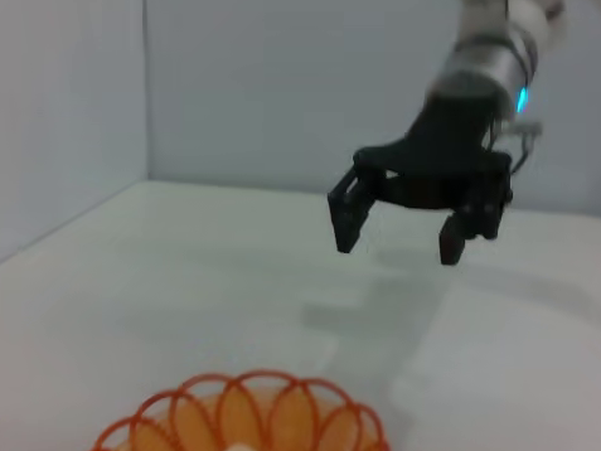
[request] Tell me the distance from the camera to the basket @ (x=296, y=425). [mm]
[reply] 417 mm.
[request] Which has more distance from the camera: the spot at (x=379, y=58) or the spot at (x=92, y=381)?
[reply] The spot at (x=379, y=58).
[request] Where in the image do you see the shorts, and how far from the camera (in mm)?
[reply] Not found.
